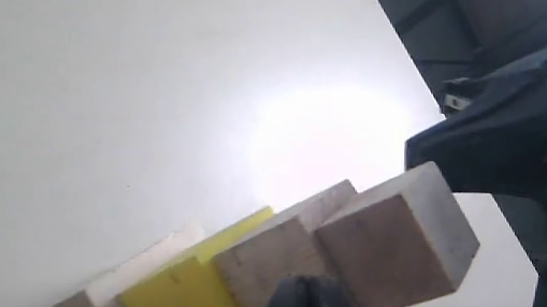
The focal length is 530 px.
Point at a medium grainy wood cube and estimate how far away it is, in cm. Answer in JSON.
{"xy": [400, 245], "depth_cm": 18.2}
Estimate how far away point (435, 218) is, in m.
0.19
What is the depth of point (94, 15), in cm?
41.5
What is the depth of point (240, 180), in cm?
46.3
